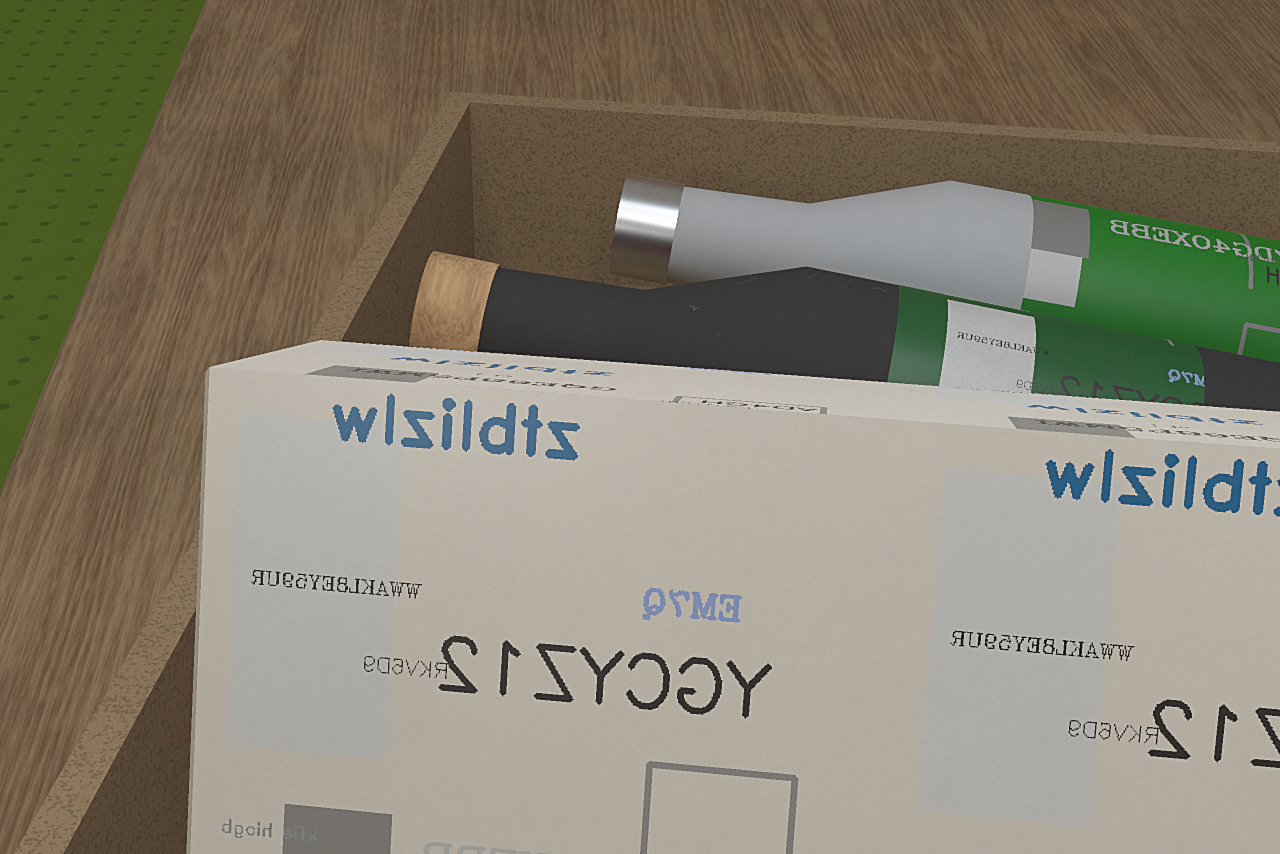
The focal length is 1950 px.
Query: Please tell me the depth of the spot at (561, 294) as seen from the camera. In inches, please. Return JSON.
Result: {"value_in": 19.0}
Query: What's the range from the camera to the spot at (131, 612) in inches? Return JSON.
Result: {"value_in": 20.9}
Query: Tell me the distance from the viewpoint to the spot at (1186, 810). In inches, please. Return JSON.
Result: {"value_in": 9.8}
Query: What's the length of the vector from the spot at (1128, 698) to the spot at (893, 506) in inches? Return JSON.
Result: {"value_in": 1.5}
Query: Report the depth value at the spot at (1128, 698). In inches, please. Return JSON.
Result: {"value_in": 9.7}
